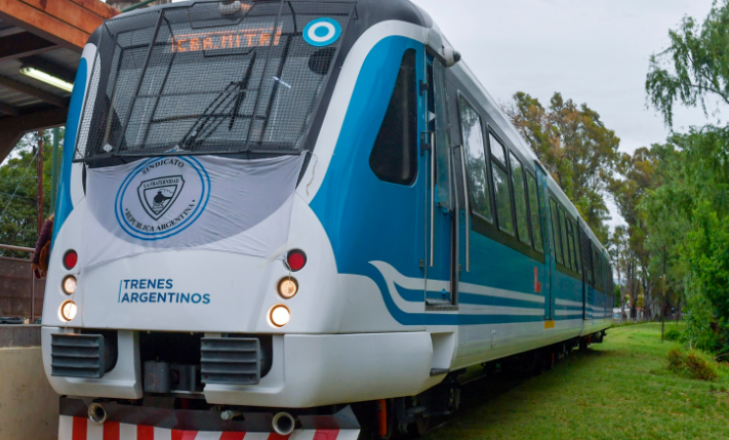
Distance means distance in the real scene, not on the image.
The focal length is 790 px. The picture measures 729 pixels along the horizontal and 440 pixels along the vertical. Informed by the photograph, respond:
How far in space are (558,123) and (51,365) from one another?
44.7m

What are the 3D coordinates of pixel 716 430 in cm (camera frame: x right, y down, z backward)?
(374, 224, -838)

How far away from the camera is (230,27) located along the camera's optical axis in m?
5.41

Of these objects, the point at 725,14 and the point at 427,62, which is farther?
the point at 725,14

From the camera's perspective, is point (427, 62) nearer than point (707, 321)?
Yes

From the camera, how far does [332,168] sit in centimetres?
480

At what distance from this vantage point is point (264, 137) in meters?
4.96

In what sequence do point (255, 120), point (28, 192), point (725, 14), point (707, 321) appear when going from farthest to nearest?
point (28, 192)
point (725, 14)
point (707, 321)
point (255, 120)

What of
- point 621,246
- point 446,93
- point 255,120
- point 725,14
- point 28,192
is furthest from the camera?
point 621,246

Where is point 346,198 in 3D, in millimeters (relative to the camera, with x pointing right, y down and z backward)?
(-112, -130, -4770)

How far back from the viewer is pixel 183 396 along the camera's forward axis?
16.1ft

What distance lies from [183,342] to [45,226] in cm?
293

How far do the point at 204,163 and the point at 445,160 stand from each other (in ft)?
6.17

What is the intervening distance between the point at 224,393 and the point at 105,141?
1.99 m

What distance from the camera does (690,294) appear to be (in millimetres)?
27335

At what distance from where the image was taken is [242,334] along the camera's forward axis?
4612 mm

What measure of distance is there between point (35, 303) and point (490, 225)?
5.54m

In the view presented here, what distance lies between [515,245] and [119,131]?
449 cm

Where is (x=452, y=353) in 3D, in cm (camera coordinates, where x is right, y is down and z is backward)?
(64, 96, -567)

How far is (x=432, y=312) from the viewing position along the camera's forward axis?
214 inches

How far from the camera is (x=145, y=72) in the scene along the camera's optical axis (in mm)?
5478

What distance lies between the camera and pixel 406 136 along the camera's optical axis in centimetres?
534
